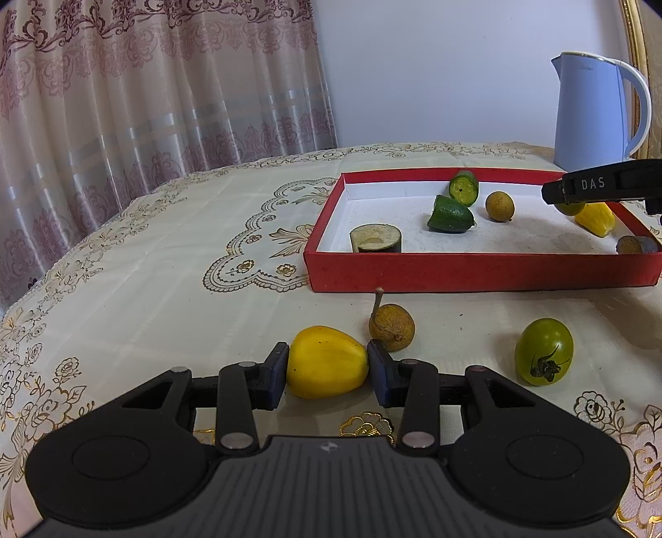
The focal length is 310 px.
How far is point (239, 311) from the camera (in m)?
0.222
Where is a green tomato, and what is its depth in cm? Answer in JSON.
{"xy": [543, 352], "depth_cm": 11.8}
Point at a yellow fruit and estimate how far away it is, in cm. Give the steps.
Pixel: (326, 366)
Endpoints: (327, 327), (327, 397)
Size in the image = 397 - 327 = 70 px
Physical size ~ 3.3 cm
Distance = focal length * physical size / size in the image = 310 * 3.3 / 70 = 14.6 cm
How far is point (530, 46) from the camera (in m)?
0.729
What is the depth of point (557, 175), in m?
0.294
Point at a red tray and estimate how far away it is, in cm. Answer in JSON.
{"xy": [476, 271], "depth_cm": 18.6}
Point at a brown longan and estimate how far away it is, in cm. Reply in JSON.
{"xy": [392, 326], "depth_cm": 15.8}
